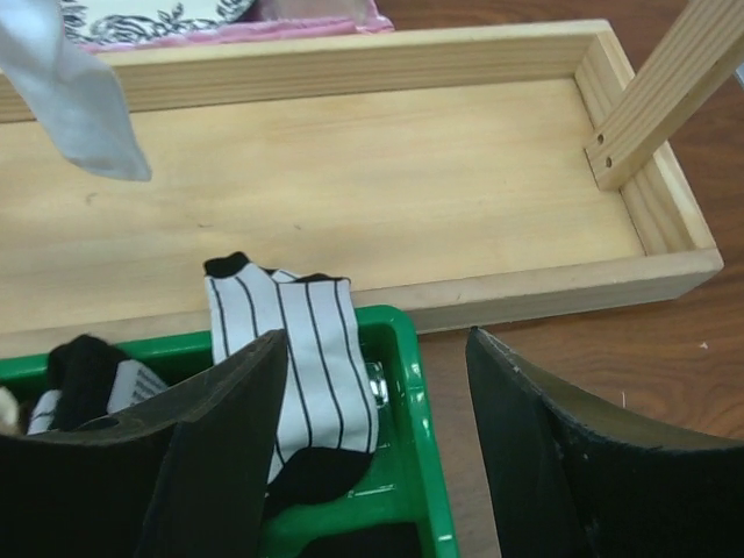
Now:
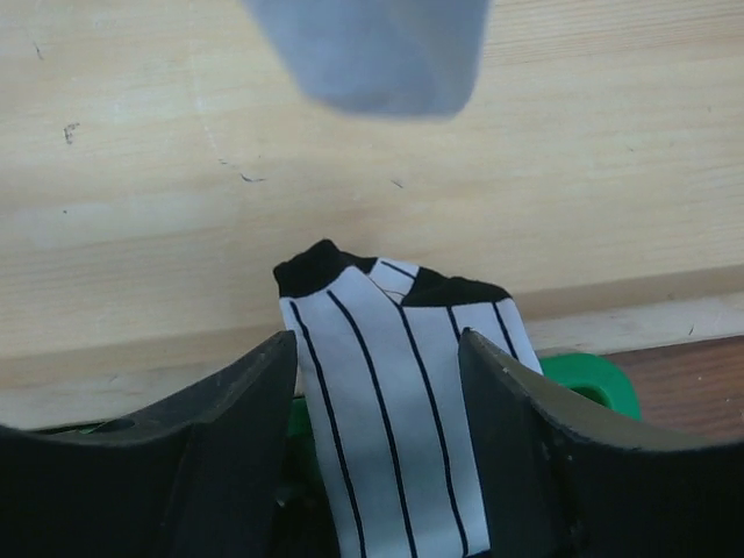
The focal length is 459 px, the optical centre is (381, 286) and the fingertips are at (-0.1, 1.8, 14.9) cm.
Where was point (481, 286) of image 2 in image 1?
[331, 275]
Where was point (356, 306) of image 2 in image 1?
[250, 282]
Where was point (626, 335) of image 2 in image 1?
[417, 300]
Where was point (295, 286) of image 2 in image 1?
[215, 271]
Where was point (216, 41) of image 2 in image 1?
[190, 149]
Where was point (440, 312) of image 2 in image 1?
[300, 286]
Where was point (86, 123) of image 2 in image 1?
[101, 193]
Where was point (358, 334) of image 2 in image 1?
[249, 296]
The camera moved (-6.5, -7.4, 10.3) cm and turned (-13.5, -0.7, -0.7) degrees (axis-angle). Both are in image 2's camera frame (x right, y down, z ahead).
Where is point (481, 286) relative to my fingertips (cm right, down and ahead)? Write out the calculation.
Same point in image 1: (331, 275)
Lens distortion: small
With the camera's turn undone = (331, 275) rotated by (13.5, 0.7, 0.7) degrees = (336, 164)
Disparity in x = 336 - 481 = -145 px
Pixels from centre = 336 - 381 = -45 px
Depth = (focal length · move right - pixels from centre · move ahead) / disparity = (459 · (-6.5) - (-45) · 10.3) / (-145) = (-2983.5 - (-463.5)) / (-145) = -2520 / (-145) = 17.4 cm
Right of the camera = (x - centre x) · depth / focal length = (481 - 381) · 17.4 / 459 = 3.8 cm
Down from the camera = (y - centre y) · depth / focal length = (286 - 286) · 17.4 / 459 = 0.0 cm
Offset = (right, down, depth) - fingertips = (3.8, 0.0, 17.4) - (-0.1, 1.8, 14.9) = (3.9, -1.8, 2.5) cm
Between the fingers? no
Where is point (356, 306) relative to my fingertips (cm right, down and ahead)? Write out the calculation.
Same point in image 1: (250, 282)
Lens distortion: small
With the camera's turn undone = (250, 282) rotated by (13.5, 0.7, 0.7) degrees = (253, 170)
Disparity in y = 170 - 306 = -136 px
Pixels from centre = 170 - 286 = -116 px
Depth = (focal length · move down - pixels from centre · move ahead) / disparity = (459 · (-7.4) - (-116) · 10.3) / (-136) = (-3396.6 - (-1194.8)) / (-136) = -2201.8 / (-136) = 16.2 cm
Right of the camera = (x - centre x) · depth / focal length = (356 - 381) · 16.2 / 459 = -0.9 cm
Down from the camera = (y - centre y) · depth / focal length = (306 - 286) · 16.2 / 459 = 0.7 cm
Offset = (right, down, depth) - fingertips = (-0.9, 0.7, 16.2) - (-0.1, 1.8, 14.9) = (-0.8, -1.1, 1.3) cm
Between the fingers? no
